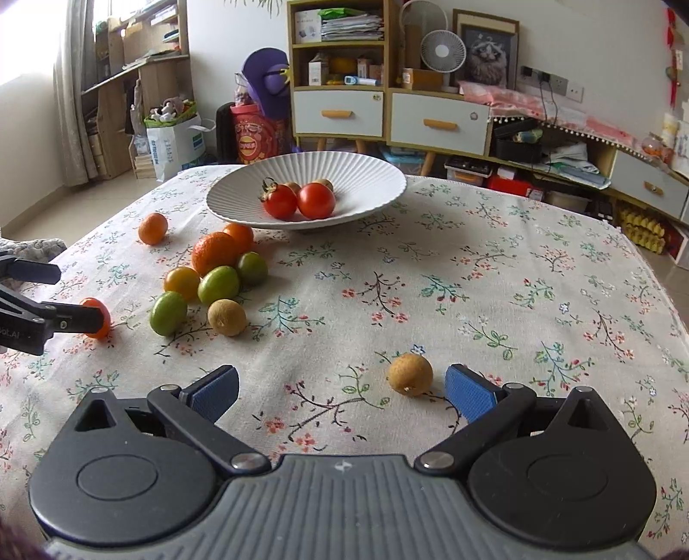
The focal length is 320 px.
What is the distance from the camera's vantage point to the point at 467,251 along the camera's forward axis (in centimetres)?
29.1

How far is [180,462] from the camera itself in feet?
0.167

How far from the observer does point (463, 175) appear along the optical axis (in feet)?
3.696

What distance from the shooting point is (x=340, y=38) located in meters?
0.896

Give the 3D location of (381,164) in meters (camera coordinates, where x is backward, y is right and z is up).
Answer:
(-0.357, 0.047, 0.151)

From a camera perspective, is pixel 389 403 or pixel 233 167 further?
pixel 233 167

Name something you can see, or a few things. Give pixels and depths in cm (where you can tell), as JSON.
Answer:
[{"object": "plate", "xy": [366, 190], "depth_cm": 33.9}, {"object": "orange tomato", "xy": [107, 322]}, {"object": "brown longan", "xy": [410, 374], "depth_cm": 16.7}]

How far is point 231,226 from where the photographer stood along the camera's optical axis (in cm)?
28.2

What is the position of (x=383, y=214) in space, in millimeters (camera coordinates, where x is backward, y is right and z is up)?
(-344, 46, 86)

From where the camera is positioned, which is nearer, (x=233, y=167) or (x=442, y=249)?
(x=442, y=249)

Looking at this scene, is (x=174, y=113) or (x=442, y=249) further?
(x=174, y=113)

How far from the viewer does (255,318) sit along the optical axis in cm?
22.5

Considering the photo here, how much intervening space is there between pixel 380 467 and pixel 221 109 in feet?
5.040

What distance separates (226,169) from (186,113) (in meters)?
1.248

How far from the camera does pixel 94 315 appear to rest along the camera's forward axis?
6.57 inches

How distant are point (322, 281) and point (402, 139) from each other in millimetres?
1042

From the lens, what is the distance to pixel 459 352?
0.199m

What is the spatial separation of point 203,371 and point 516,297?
244 millimetres
